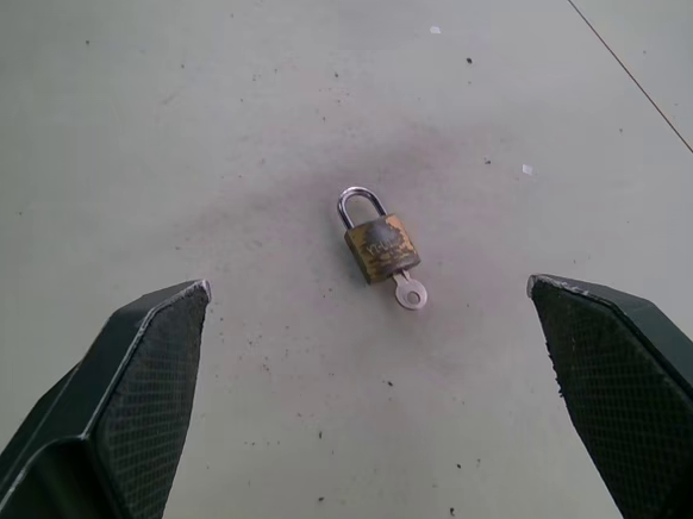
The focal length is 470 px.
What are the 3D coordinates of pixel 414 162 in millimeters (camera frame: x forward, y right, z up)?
(217, 31, 45)

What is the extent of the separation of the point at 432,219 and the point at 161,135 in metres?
0.124

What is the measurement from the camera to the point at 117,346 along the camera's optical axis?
0.066 m

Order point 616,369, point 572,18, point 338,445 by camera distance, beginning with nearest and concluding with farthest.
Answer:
point 616,369
point 338,445
point 572,18

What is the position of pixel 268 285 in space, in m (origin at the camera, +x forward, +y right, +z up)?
(0.181, -0.030, -0.010)

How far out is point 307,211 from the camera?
197 mm

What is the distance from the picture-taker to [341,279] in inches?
7.31

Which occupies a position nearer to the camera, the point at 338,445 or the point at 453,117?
the point at 338,445

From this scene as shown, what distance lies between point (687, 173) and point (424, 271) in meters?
0.160

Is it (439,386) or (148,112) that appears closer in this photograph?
(439,386)

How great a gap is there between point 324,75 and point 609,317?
19.4cm

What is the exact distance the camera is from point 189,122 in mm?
208

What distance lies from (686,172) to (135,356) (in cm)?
27.7

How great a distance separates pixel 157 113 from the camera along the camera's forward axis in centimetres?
20.7

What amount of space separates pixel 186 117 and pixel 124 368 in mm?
170

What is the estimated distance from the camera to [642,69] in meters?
0.271

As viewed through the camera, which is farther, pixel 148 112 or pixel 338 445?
pixel 148 112

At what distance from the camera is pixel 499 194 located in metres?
0.215

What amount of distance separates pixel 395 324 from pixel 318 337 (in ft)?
0.098

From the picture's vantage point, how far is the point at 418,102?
23.3cm

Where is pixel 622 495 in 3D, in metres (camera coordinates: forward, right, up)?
(0.073, 0.043, -0.037)

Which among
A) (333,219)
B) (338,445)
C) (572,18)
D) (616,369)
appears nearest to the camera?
(616,369)

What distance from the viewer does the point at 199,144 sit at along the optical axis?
0.203 meters
